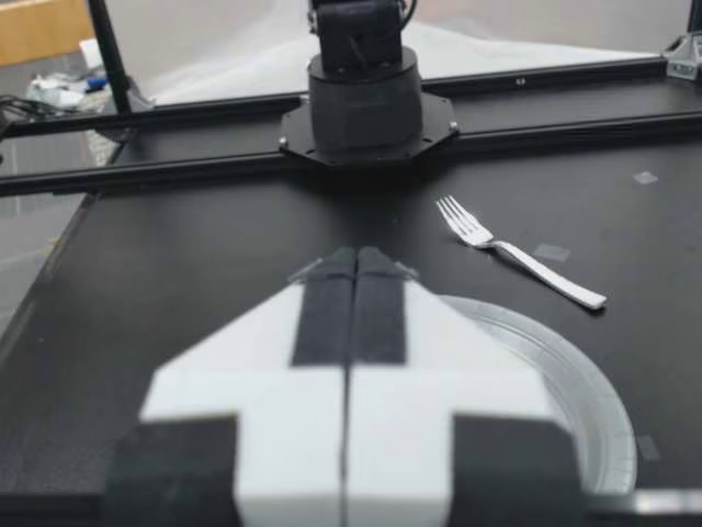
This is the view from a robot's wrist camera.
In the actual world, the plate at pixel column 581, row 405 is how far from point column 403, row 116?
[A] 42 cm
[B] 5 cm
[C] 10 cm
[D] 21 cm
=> A
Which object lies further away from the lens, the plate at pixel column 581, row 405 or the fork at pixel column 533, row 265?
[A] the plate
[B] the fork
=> B
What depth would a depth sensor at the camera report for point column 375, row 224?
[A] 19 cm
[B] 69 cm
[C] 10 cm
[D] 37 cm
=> B
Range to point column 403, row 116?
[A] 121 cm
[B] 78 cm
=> B
